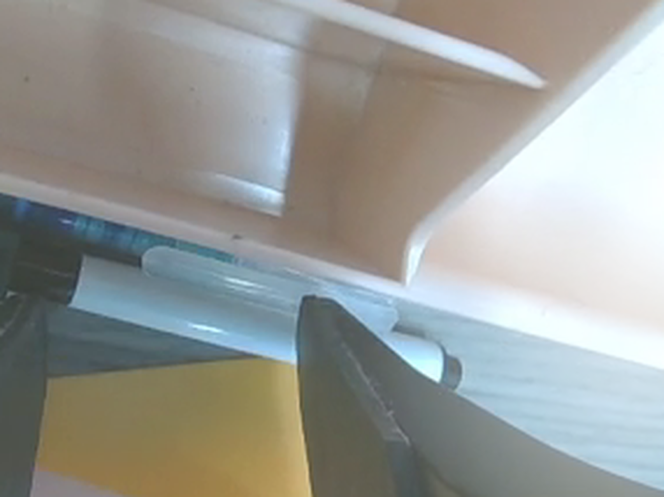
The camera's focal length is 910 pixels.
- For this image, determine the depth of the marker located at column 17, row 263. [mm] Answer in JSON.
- {"estimate_mm": 140}
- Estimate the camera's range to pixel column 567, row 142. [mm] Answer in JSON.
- {"estimate_mm": 170}
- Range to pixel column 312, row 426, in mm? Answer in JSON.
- {"estimate_mm": 132}
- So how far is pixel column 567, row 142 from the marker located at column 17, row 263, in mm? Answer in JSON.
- {"estimate_mm": 98}
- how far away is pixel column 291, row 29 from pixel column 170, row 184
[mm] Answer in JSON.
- {"estimate_mm": 33}
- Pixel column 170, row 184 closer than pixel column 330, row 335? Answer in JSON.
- {"estimate": false}
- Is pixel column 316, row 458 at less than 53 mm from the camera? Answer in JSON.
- {"estimate": false}
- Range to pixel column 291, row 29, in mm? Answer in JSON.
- {"estimate_mm": 142}
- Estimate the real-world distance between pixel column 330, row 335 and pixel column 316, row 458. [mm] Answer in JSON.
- {"estimate_mm": 17}
